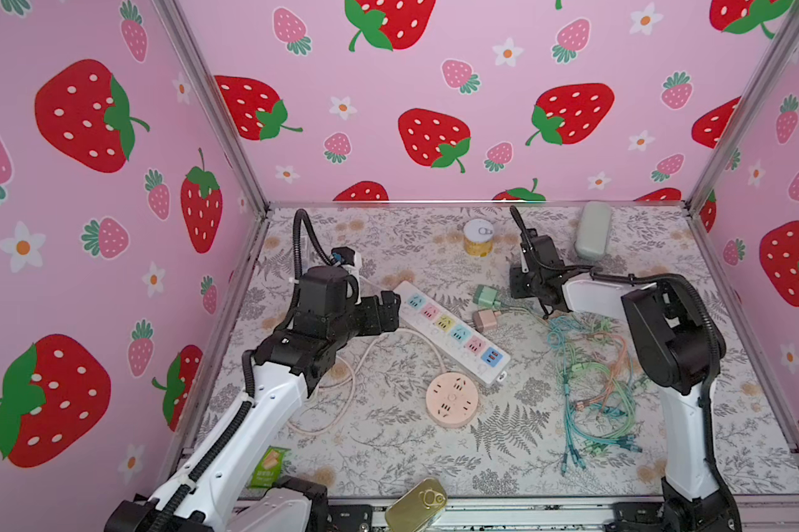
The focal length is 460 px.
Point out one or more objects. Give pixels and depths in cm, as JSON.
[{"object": "round pink power socket", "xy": [452, 399], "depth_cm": 87.3}, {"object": "pale green glasses case", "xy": [594, 225], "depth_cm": 116.2}]
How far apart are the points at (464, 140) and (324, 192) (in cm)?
41.7
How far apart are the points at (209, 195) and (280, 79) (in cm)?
30.8
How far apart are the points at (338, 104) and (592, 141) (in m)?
0.617
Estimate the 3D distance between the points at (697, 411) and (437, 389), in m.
0.460
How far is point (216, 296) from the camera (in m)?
1.061
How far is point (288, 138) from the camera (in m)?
1.118
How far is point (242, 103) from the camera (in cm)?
103.6
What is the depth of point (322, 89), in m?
1.023
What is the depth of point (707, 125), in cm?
111.1
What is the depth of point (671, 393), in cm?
59.4
